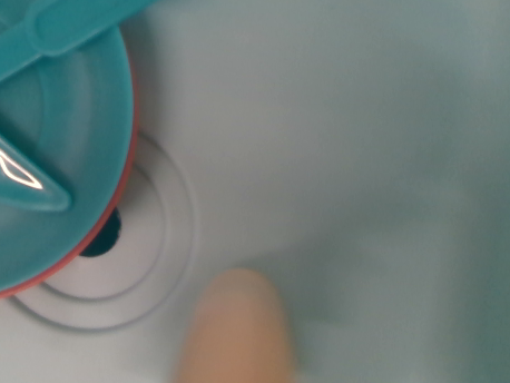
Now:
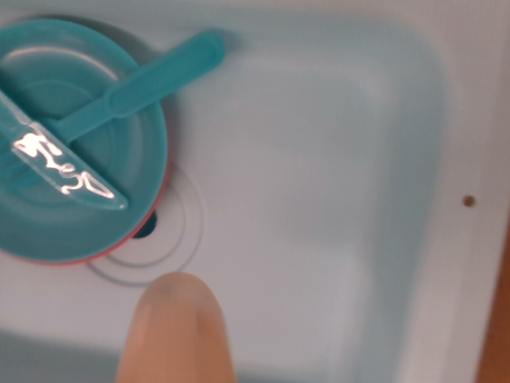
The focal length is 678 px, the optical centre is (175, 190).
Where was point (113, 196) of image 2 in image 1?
[45, 188]
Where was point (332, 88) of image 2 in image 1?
[406, 7]
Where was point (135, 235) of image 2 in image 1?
[85, 250]
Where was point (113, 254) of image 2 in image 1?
[50, 282]
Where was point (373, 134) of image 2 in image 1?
[474, 82]
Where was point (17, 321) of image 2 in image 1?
out of view
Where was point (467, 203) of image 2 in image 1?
out of view
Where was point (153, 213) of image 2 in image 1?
[113, 214]
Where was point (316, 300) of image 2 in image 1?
[378, 353]
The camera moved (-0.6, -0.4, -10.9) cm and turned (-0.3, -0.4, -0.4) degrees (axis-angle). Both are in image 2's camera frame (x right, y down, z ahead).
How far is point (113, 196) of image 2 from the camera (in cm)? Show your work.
Match in image 1: (45, 188)
Lens distortion: small
With the camera's turn undone = (45, 188) rotated by (0.3, 0.4, 0.4) degrees = (50, 184)
Parallax in x = 50 − 113 = -63 px
Pixels from centre = 50 − 175 = -125 px
Depth = (focal length × move right − pixels from centre × move ahead) / parallax = (678 × (-0.6) − (-125) × (-10.9)) / (-63) = (-406.8 − 1362.5) / (-63) = -1769.3 / (-63) = 28.1 cm
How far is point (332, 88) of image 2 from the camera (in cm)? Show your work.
Match in image 1: (406, 7)
Lens distortion: small
With the camera's turn undone = (406, 7) rotated by (0.3, 0.4, 0.4) degrees = (413, 4)
Parallax in y = 4 − 88 = -84 px
Pixels from centre = 4 − 190 = -186 px
Depth = (focal length × move down − pixels from centre × move ahead) / parallax = (678 × (-0.4) − (-186) × (-10.9)) / (-84) = (-271.2 − 2027.4) / (-84) = -2298.6 / (-84) = 27.4 cm
